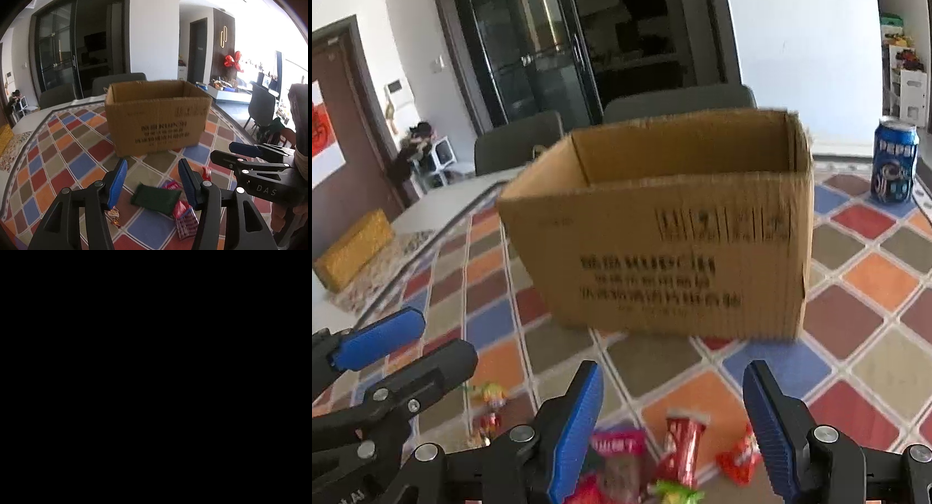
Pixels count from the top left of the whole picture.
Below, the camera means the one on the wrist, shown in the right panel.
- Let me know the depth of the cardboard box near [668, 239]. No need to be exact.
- 0.22m from the camera.
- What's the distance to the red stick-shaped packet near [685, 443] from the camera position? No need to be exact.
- It's roughly 0.19m from the lens.
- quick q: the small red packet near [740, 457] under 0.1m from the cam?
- No.
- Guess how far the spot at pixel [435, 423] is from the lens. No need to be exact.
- Depth: 0.28m.
